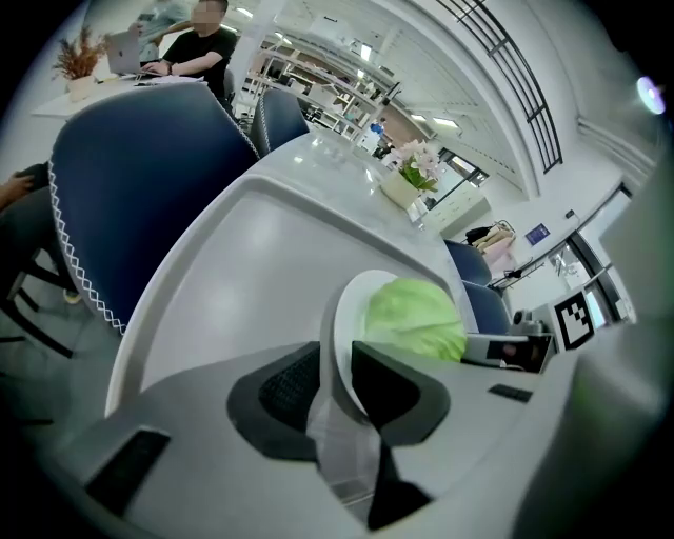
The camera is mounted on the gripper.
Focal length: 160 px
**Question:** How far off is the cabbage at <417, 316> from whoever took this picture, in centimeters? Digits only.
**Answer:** 11.8

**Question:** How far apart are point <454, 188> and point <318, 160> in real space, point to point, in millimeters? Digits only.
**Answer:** 4726

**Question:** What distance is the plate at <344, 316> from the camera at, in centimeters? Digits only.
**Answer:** 12.7

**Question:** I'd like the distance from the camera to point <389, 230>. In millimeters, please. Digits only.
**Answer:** 321

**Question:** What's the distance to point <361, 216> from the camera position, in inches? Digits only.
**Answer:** 11.3

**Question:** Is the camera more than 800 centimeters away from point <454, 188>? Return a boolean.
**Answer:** False

